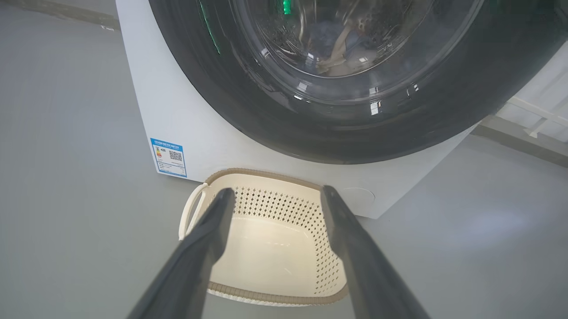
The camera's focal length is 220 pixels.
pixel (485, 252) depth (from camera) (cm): 59.7
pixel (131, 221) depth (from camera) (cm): 44.1
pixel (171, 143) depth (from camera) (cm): 43.6
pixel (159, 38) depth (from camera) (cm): 28.6
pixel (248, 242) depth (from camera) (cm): 47.3
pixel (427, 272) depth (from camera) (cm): 51.3
